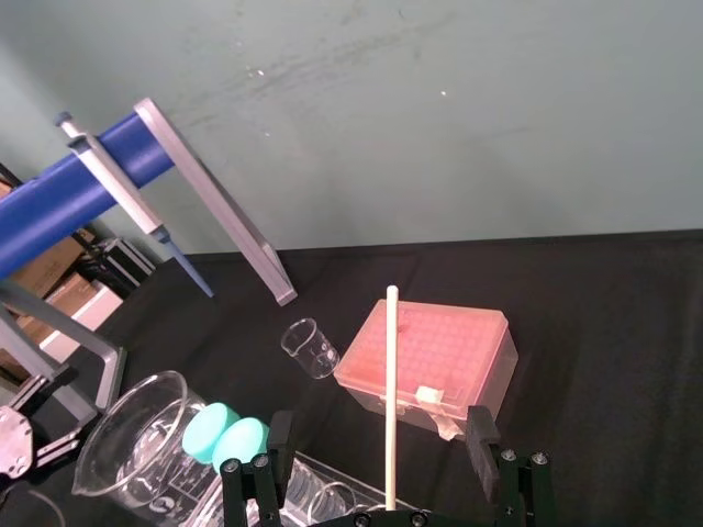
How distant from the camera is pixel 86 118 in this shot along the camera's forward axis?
1191mm

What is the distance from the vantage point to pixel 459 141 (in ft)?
2.311

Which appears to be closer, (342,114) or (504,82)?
(504,82)

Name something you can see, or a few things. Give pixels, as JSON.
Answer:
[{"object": "thermometer", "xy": [390, 396]}]

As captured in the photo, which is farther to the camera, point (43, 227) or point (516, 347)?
point (43, 227)

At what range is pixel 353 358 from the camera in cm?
34.7

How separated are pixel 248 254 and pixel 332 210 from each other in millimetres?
485

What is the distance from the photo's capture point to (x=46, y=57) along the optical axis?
42.18 inches

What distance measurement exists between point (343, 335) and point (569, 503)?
0.852 feet

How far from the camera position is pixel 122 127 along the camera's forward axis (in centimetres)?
46.9

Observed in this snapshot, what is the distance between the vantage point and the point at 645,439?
0.259m

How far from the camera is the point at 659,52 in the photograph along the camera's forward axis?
1.627 feet

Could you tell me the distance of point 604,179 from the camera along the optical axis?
2.090 ft

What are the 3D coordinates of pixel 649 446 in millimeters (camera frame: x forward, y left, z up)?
(256, -176, -105)

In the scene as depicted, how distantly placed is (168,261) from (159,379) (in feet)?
1.968

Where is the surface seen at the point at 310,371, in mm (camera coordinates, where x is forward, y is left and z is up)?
(426, 45, -100)

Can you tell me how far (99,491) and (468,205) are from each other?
68.9 centimetres

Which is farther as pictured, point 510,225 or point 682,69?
point 510,225
